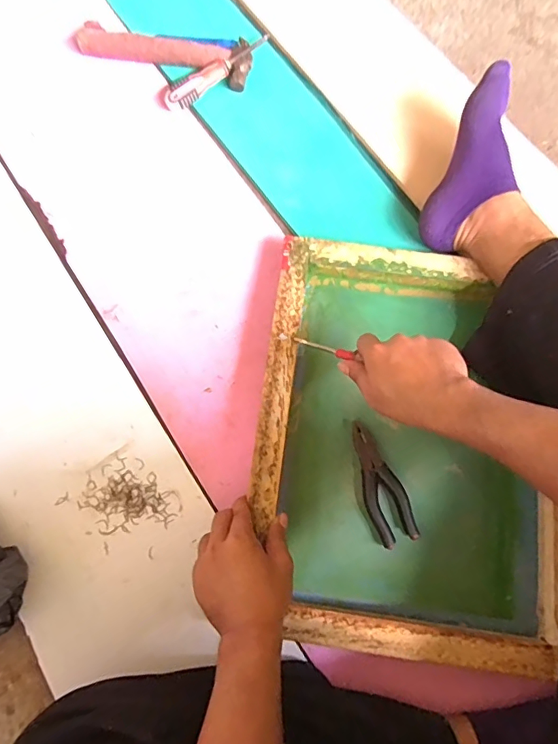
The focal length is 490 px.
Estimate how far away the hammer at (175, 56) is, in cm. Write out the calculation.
Edges: (80, 27), (251, 67)
True size parallel to the image plane ≈ 26.7 cm
Apparent size = √((251 - 80)² + (67 - 27)²) = 176 px
Distance from the camera = focal length × true size / apparent size = 490 × 26.7 / 176 = 74.3 cm
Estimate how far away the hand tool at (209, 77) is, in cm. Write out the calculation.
Edges: (163, 104), (268, 39)
True size parallel to the image plane ≈ 18.6 cm
Apparent size = √((268 - 163)² + (104 - 39)²) = 123 px
Distance from the camera = focal length × true size / apparent size = 490 × 18.6 / 123 = 74.1 cm
